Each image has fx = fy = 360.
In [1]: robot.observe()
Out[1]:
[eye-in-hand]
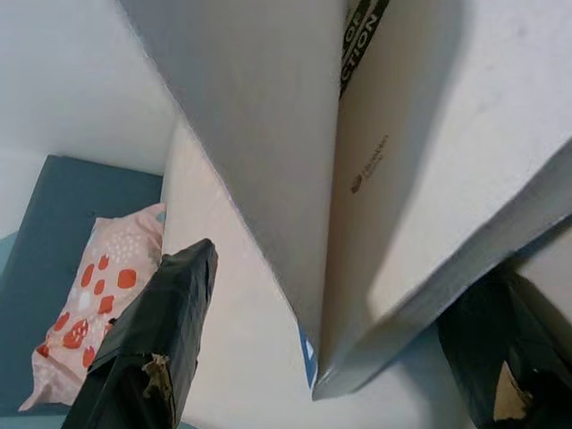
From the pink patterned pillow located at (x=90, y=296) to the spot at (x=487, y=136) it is 119.0 centimetres.
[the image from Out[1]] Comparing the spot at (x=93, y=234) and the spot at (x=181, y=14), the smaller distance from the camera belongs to the spot at (x=181, y=14).
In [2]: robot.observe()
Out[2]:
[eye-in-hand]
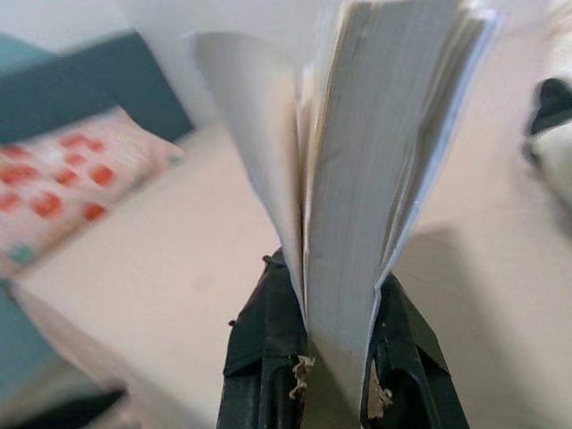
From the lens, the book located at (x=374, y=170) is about 6.2 centimetres away.
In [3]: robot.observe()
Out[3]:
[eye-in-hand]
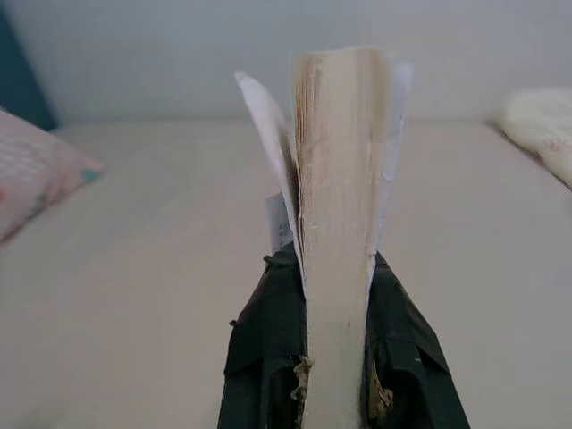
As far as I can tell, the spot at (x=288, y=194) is 8.7 centimetres from the camera.
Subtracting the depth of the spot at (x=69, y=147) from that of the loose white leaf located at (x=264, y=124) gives -67.9 centimetres.
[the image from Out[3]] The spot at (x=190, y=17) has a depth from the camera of 84.3 centimetres.
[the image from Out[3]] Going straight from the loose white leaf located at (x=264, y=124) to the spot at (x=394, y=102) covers 3.3 centimetres.
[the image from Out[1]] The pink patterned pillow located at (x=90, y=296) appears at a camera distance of 105.3 centimetres.
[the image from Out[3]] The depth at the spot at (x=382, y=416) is 6.3 centimetres.
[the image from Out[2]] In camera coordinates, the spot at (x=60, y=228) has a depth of 94.5 centimetres.
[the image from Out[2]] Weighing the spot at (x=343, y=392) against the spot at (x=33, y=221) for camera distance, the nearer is the spot at (x=343, y=392).
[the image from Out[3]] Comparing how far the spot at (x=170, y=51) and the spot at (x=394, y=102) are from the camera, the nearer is the spot at (x=394, y=102).
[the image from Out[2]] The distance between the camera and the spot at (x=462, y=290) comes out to 22.4 centimetres.
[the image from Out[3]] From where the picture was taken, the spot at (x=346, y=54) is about 8.9 centimetres away.
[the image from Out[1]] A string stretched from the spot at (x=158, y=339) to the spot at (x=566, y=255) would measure 8.5 centimetres.
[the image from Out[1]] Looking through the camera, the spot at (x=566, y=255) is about 7.6 centimetres away.
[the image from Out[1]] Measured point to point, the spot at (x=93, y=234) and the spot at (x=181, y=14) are 129.0 centimetres apart.
